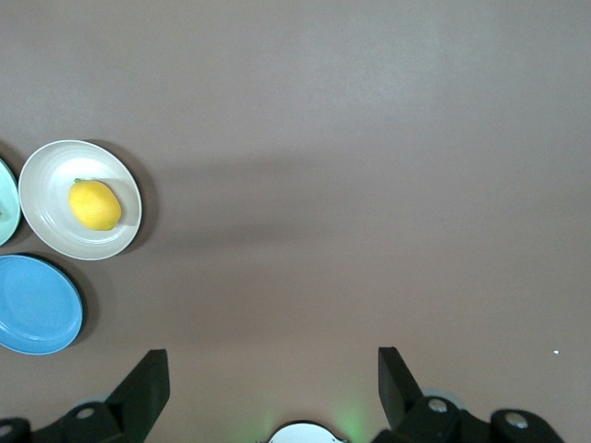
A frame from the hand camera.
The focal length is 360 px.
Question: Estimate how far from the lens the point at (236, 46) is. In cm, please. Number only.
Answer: 51

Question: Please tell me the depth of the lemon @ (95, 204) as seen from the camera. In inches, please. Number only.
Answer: 21

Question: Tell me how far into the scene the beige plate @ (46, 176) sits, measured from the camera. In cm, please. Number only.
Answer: 57

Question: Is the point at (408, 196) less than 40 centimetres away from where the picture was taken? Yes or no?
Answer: No

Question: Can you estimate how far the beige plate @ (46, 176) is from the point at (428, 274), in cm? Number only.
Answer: 65

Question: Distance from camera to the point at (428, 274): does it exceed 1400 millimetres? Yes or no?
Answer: No

